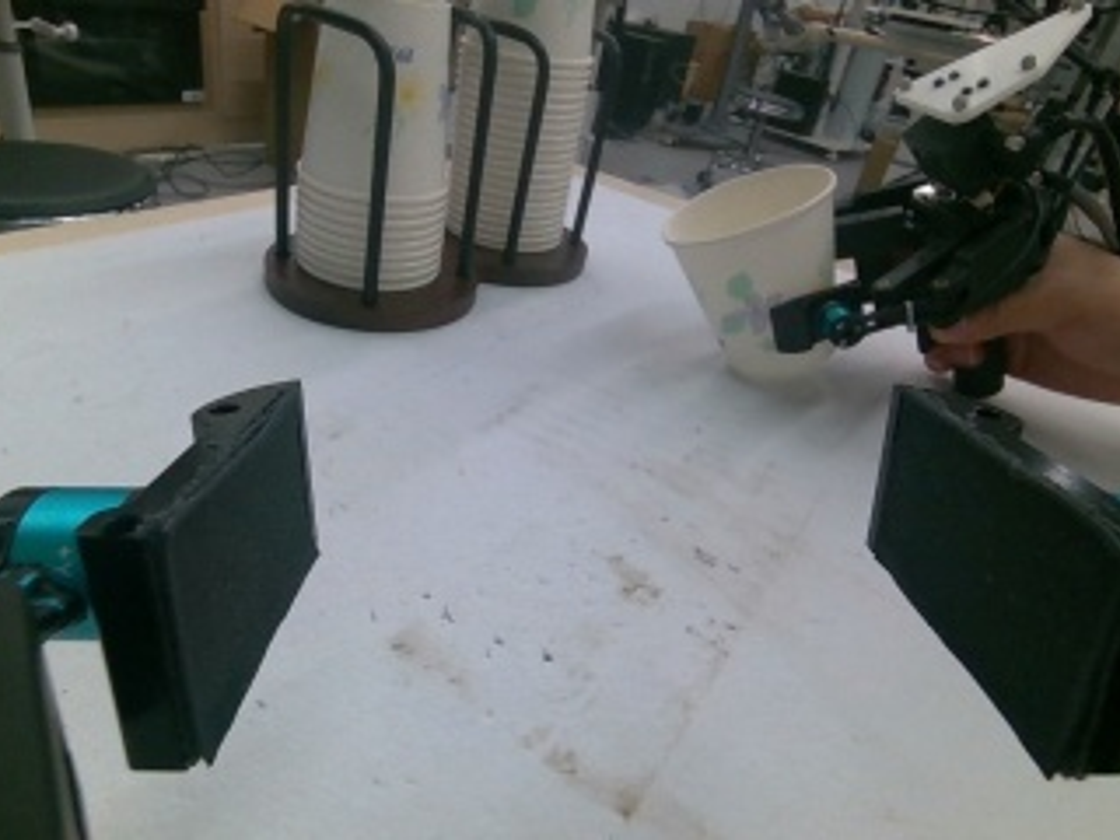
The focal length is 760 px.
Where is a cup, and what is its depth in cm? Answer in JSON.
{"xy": [750, 236], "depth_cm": 32.7}
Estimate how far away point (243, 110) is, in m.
2.795
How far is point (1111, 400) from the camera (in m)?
0.356
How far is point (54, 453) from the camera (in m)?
0.246
